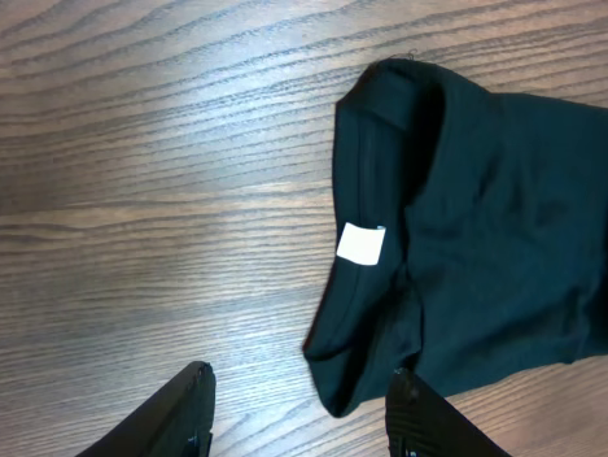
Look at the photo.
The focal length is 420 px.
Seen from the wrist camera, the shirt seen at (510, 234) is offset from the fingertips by 16.1 centimeters to the right.
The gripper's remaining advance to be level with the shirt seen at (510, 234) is 22.3 centimeters.
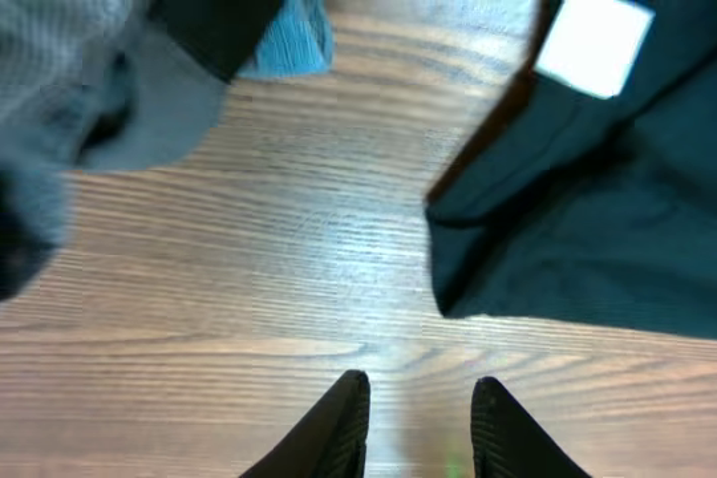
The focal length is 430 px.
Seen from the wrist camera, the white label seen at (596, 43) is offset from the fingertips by 6.4 centimeters to the right.
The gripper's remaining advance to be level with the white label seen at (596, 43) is 10.2 centimeters.
